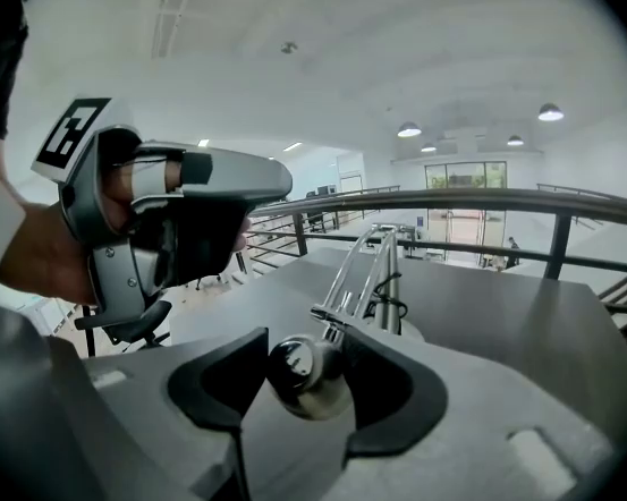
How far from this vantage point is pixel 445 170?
5.36 m

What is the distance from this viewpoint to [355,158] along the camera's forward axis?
484.6 cm

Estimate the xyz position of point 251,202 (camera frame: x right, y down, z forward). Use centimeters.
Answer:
(-4.4, -3.4, 11.3)

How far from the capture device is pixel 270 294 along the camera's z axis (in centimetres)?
59.2

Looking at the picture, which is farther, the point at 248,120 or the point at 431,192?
the point at 248,120

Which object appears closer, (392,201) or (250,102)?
(392,201)

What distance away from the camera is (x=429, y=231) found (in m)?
6.30

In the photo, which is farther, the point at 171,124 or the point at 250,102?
the point at 250,102

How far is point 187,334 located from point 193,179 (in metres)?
0.54

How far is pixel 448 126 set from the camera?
402.9cm

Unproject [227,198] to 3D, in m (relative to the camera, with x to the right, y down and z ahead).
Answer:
(-0.054, -0.032, 0.096)

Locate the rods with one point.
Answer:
(394, 281)

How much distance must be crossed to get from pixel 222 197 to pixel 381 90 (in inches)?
208.23

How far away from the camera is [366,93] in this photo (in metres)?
3.29

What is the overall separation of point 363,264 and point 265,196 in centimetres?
71.7

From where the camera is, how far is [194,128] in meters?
1.71

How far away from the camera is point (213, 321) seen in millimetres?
470

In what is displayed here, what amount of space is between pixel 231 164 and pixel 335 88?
4.75 meters
